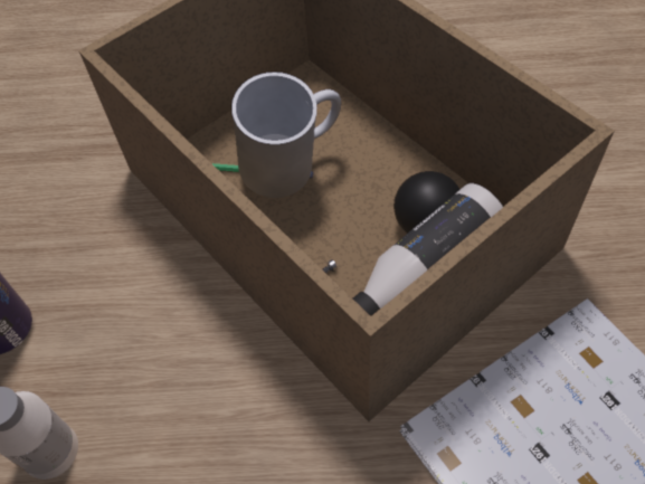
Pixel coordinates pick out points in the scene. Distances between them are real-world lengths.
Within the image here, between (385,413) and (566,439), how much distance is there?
0.490 ft

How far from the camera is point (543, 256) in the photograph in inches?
26.51

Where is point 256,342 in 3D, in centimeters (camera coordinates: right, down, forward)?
(-6.1, 9.3, 66.9)

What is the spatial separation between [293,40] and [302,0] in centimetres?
4.9

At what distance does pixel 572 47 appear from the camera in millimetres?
858

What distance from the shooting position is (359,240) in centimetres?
72.1

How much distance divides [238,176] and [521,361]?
1.131 feet

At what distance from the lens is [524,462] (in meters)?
0.587

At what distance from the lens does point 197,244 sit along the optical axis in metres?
0.731

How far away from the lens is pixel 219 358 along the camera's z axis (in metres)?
0.662

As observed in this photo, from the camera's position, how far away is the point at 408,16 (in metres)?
0.665

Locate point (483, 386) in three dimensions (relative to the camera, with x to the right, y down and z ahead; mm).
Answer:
(138, 124, 623)

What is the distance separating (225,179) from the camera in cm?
55.8

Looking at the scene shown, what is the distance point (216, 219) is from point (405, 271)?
0.545ft

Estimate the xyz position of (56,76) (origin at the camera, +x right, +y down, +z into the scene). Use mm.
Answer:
(-322, -200, 873)

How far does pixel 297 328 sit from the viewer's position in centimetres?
62.1

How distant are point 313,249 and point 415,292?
0.234 metres
